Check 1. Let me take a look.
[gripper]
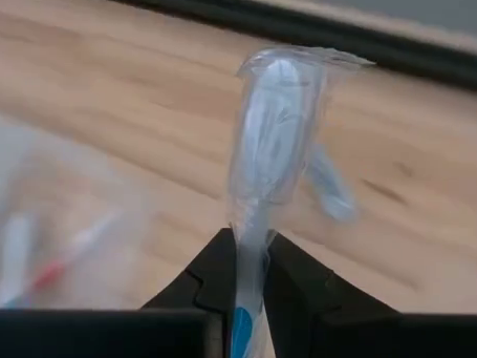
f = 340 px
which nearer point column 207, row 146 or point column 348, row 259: point column 348, row 259
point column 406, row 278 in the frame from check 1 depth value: 23.6 centimetres
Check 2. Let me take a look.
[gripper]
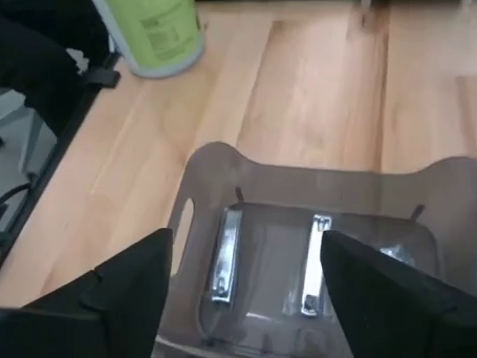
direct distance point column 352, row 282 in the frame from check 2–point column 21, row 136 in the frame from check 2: 191.3 centimetres
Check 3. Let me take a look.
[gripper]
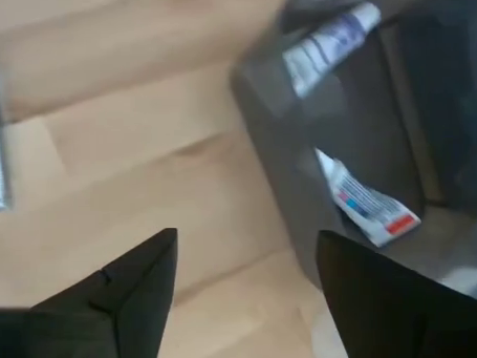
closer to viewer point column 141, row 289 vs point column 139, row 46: point column 141, row 289
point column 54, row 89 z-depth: 18.9 centimetres
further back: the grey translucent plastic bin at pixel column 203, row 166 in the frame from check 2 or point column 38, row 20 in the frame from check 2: point column 38, row 20 in the frame from check 2
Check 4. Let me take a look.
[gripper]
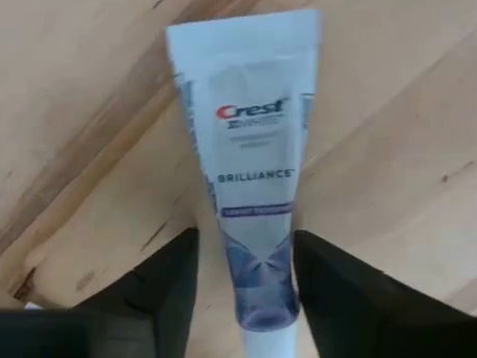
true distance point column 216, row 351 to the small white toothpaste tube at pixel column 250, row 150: 10.0 centimetres
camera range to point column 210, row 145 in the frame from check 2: 25.1 centimetres
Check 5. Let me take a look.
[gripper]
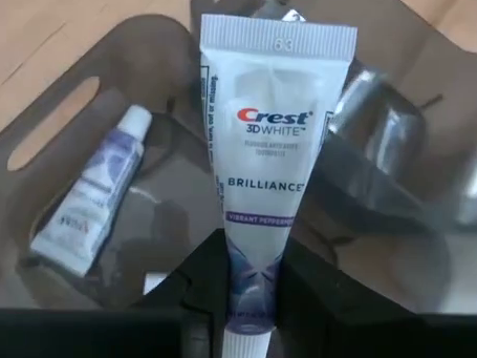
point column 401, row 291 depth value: 18.5 centimetres
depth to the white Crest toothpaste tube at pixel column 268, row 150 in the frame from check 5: 7.6 centimetres
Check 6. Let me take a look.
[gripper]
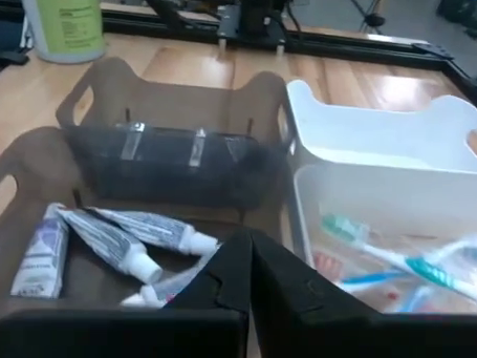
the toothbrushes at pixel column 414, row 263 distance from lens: 25.0 centimetres
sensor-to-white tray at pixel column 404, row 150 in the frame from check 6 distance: 41.1 centimetres
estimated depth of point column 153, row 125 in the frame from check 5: 22.5 centimetres
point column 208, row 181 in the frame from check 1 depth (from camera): 27.7 centimetres
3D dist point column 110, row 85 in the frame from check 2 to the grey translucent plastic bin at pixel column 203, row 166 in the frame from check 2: 24.9 centimetres
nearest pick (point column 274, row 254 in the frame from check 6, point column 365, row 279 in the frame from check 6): point column 274, row 254 in the frame from check 6
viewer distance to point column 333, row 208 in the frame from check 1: 25.5 centimetres
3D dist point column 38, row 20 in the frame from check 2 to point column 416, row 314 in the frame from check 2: 73.9 centimetres
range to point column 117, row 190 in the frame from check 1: 28.7 centimetres
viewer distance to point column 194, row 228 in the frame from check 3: 22.8 centimetres
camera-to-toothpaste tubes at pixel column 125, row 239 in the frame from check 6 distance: 24.7 centimetres
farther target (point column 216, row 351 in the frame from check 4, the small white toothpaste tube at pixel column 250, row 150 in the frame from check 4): point column 216, row 351 in the frame from check 4
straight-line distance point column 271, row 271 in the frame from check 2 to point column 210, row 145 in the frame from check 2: 11.5 centimetres
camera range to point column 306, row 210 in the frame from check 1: 25.8 centimetres
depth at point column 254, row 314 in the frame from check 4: 9.8 centimetres
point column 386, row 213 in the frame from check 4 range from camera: 12.6 centimetres
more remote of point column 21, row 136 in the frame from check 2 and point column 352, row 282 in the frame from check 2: point column 21, row 136 in the frame from check 2
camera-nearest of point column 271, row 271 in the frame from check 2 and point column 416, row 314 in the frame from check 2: point column 416, row 314 in the frame from check 2
